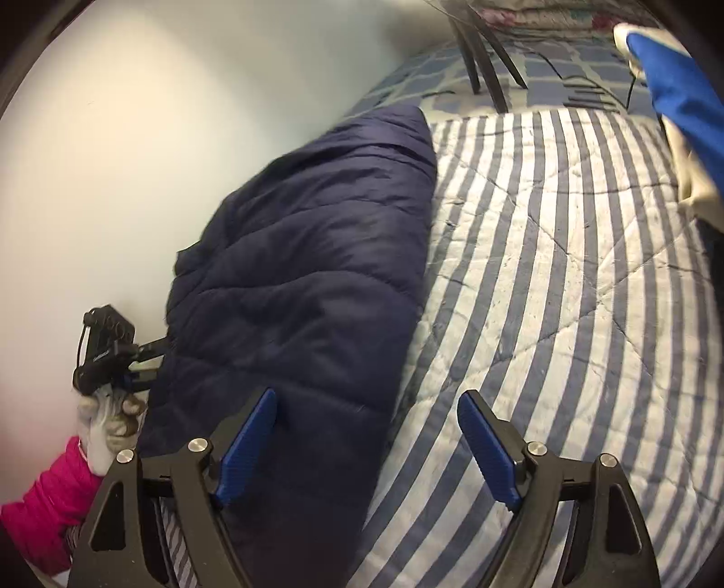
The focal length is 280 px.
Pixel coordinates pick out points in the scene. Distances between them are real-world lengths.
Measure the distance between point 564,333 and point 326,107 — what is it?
685mm

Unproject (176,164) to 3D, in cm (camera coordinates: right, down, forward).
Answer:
(-32.1, -25.5, 35.3)

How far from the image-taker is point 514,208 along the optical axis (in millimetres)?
155

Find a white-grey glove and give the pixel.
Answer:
(106, 418)

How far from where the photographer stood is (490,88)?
0.798 feet

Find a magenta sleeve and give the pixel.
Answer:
[45,502]

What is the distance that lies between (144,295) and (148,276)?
33 millimetres

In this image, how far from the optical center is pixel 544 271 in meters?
0.128

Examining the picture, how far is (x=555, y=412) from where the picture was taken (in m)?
0.097

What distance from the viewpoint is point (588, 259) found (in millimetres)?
113

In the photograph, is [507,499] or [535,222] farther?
[535,222]

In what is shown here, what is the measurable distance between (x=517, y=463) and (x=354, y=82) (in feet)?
2.744

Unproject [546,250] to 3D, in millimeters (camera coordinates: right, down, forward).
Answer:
(102, -36, 131)

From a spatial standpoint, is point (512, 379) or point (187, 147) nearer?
point (512, 379)

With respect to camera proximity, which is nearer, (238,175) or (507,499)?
(507,499)

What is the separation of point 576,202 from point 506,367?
0.113 m

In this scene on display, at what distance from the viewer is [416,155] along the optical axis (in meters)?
0.228

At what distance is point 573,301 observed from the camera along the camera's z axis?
11.2 cm
